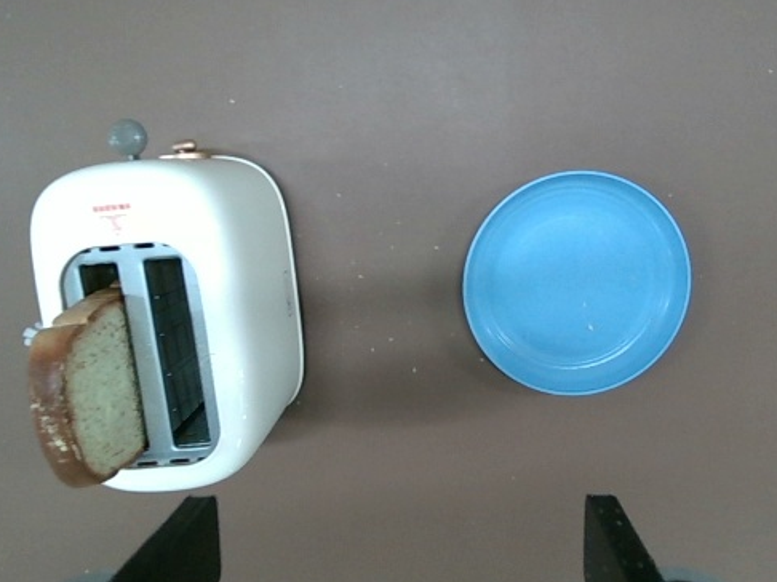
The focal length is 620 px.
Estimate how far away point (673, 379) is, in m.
0.578
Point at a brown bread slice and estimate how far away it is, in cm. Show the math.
Location: (83, 390)
Edges: (69, 309), (99, 481)
Apparent span = sqrt((99 - 69)^2 + (481 - 309)^2) = 175 px
Real span: about 10.1 cm
Depth = focal length * real span / apparent span = 620 * 10.1 / 175 = 35.8 cm
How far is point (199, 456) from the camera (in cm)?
41.7
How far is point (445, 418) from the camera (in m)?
0.582
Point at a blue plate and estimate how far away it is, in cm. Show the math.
Location: (577, 263)
Edges: (464, 283), (689, 283)
Apparent span = 689 - 464 = 225 px
Real span: about 19.7 cm
Depth = focal length * real span / apparent span = 620 * 19.7 / 225 = 54.3 cm
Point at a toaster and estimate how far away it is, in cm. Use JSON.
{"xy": [184, 227], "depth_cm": 38.8}
